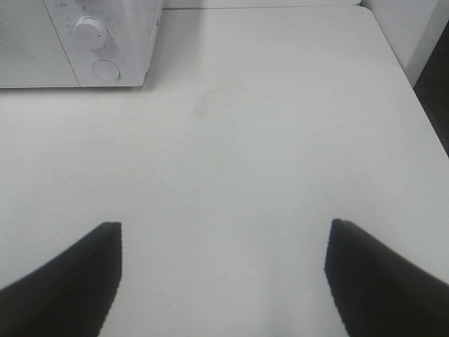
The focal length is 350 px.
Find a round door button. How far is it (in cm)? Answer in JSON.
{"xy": [106, 70], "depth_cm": 49.4}
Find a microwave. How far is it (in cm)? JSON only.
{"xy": [58, 42], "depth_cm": 45.9}
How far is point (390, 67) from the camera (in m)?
0.555
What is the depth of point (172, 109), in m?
0.506
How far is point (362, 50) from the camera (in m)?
0.587
